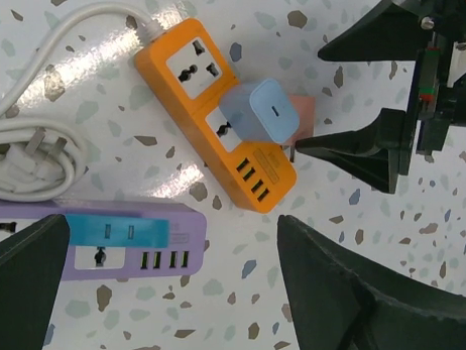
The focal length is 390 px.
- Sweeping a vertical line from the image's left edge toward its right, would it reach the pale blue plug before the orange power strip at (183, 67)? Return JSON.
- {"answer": "no"}
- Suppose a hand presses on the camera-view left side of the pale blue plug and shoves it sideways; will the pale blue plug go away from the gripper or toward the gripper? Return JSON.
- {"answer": "away from the gripper"}
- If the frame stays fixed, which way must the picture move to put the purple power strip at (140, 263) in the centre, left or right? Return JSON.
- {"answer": "right"}
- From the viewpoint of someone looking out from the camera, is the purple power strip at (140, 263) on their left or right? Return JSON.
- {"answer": "left"}
